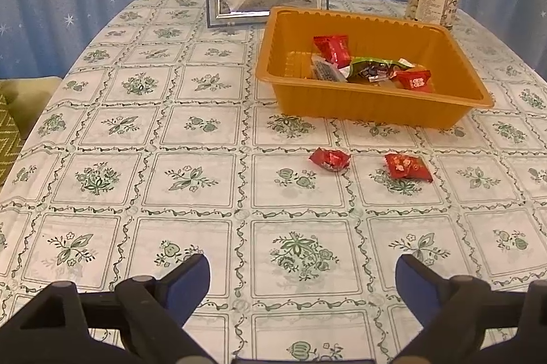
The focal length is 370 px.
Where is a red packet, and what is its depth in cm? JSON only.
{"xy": [402, 166], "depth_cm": 35.8}
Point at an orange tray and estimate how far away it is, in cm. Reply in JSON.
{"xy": [383, 36], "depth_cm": 52.1}
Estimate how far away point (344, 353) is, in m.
0.233
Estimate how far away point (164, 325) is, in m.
0.073
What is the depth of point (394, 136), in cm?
41.6
